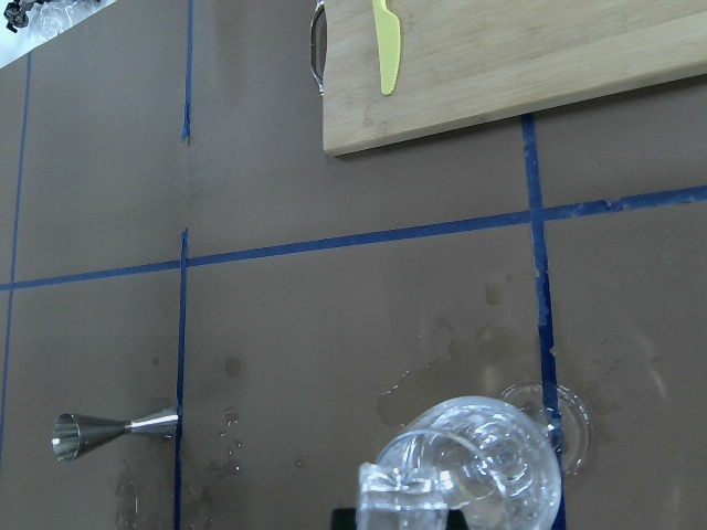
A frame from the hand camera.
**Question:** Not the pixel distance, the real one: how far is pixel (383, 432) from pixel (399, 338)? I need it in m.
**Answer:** It comes to 0.08 m.

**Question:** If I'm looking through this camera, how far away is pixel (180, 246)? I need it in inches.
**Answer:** Looks like 24 in.

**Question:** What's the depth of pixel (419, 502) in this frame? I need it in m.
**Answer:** Estimated at 0.14 m.

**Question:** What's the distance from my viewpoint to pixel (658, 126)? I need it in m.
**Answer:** Roughly 0.36 m.

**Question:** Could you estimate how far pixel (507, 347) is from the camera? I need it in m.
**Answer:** Roughly 0.39 m from the viewpoint.

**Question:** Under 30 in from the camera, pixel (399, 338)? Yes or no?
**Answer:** Yes.

